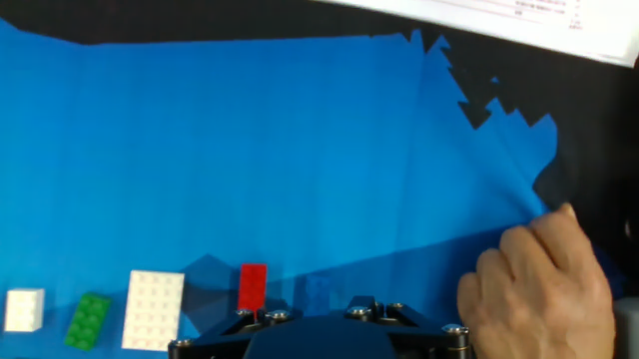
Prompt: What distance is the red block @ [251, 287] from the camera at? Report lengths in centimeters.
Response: The depth is 28.4 centimeters.

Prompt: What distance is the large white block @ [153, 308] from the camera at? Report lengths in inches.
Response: Around 11.1 inches.

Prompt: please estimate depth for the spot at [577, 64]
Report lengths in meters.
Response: About 0.323 meters.

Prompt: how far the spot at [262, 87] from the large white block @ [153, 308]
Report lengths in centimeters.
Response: I get 15.8 centimeters.

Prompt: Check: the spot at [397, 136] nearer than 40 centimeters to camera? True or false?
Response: true

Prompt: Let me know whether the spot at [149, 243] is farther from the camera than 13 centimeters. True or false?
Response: true

